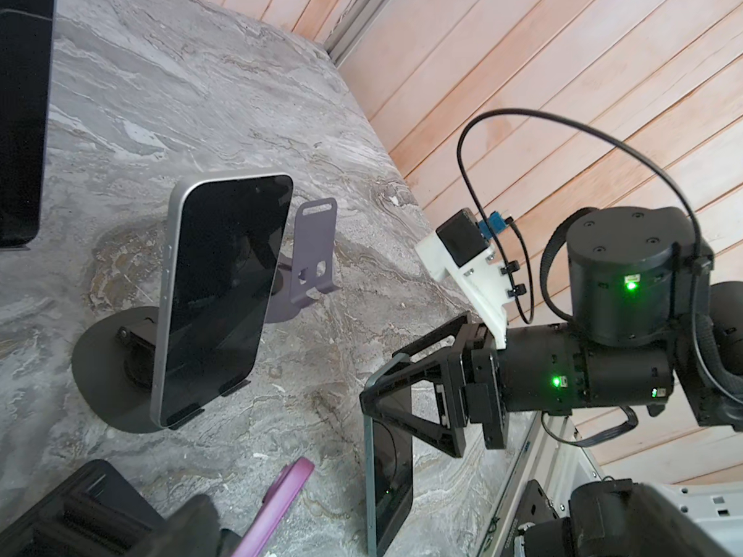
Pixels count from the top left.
### left or right of the gripper, the phone at x=230, y=210?
left

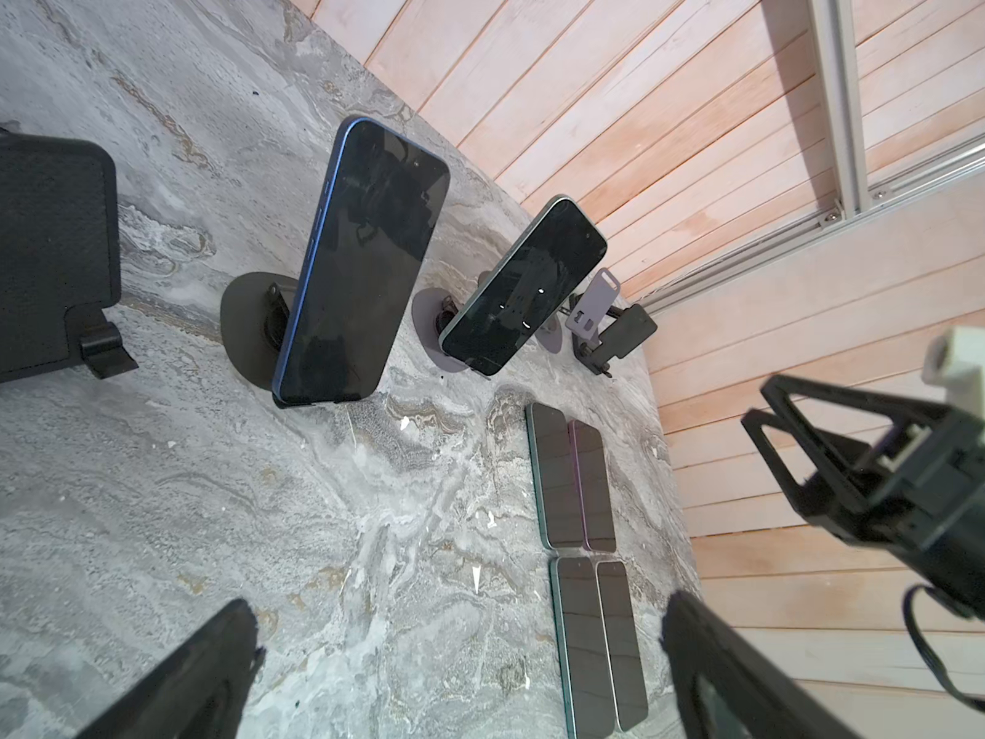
### left or right of the gripper, the phone at x=386, y=186?
left

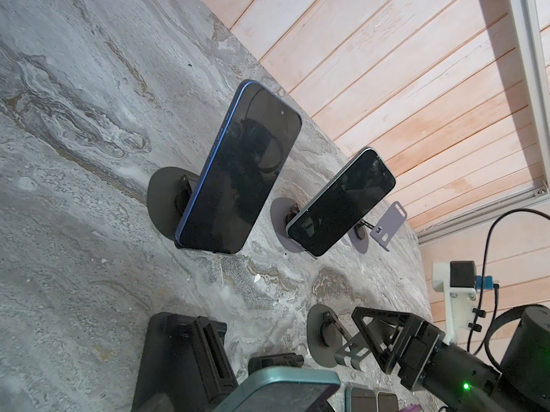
### left or right of the gripper, the blue-edged phone at x=261, y=125?
left

